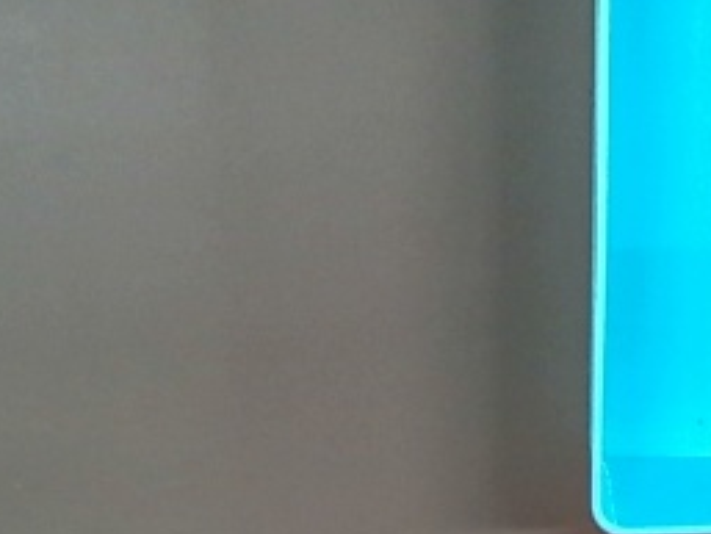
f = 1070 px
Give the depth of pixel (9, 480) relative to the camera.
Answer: 0.594 m from the camera.
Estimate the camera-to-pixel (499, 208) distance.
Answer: Depth: 0.555 m.
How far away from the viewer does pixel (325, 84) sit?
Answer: Estimated at 0.560 m.
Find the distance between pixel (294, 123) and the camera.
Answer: Around 0.563 m.
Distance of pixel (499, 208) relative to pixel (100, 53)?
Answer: Roughly 0.214 m.
